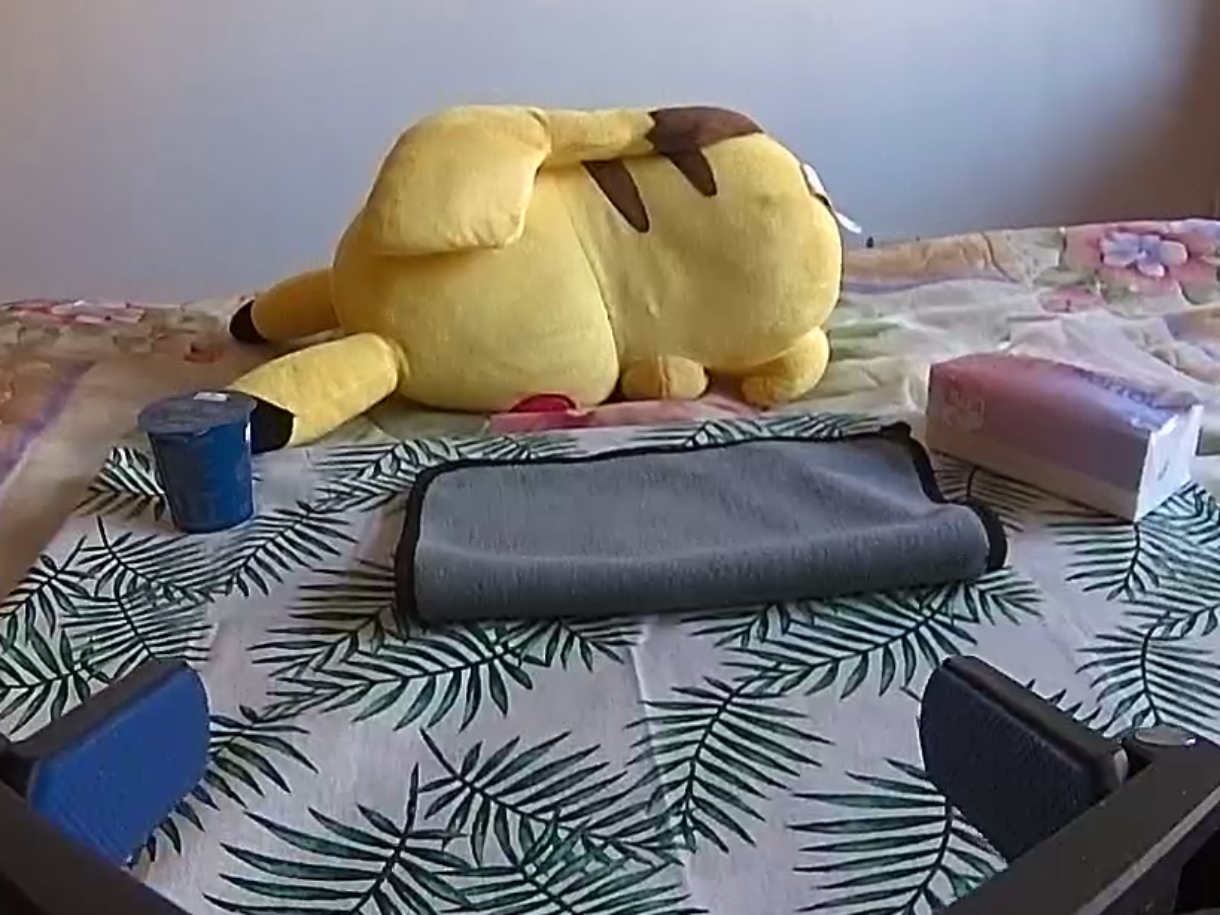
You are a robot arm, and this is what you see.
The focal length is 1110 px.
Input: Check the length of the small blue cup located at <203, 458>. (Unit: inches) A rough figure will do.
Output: 3
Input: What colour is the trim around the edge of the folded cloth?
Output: Black
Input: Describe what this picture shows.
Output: A gripper's two jaws reach over a leaf-patterned cloth holding a blue cup, a folded grey cloth and a pink and white box, with a big yellow plush toy lying on its side behind them.
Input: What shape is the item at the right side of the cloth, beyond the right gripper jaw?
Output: A long rectangular box
